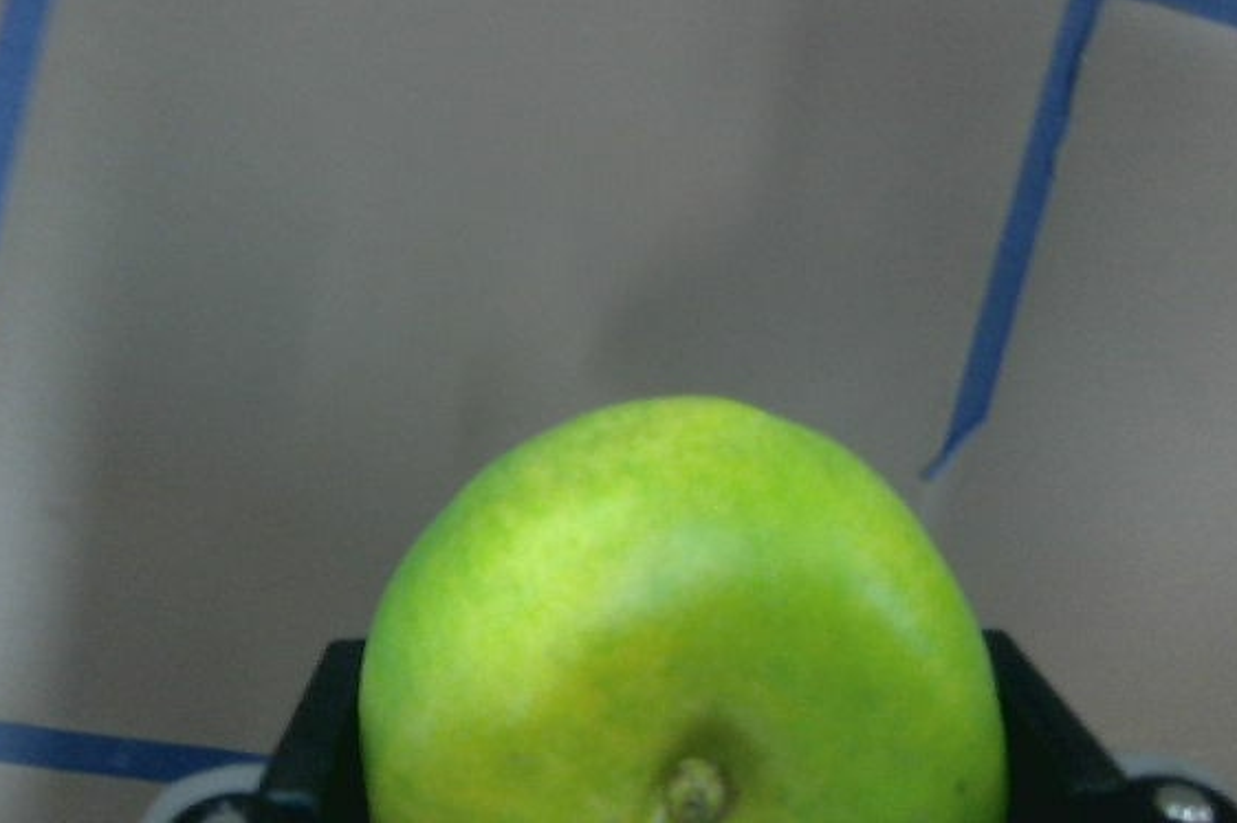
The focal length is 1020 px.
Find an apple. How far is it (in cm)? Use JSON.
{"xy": [676, 615], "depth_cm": 12.1}
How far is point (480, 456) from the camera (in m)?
0.25
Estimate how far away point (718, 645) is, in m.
0.12
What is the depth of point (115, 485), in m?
0.24
